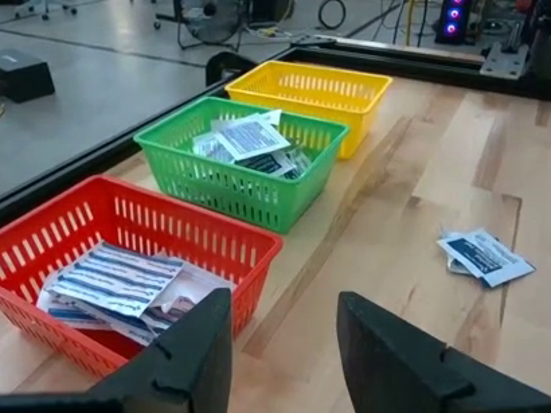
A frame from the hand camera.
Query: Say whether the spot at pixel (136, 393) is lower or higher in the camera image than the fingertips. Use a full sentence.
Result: In the camera image, the spot at pixel (136, 393) appears lower than the fingertips.
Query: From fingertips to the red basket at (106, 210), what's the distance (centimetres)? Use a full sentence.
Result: From the fingertips, the distance to the red basket at (106, 210) comes to 23.3 cm.
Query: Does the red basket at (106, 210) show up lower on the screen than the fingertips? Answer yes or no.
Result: No.
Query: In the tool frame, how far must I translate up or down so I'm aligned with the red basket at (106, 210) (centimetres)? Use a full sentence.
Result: For the arm to point straight at the red basket at (106, 210), its up/down shift in gripper coordinates is 3.6 cm down.
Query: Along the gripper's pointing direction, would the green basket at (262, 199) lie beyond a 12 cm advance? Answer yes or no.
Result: yes
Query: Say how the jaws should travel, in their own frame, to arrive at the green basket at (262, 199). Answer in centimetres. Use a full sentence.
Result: In the tool frame, the offset from the fingertips to the green basket at (262, 199) is 0.1 cm to the left, 3.3 cm down and 22.0 cm forward.
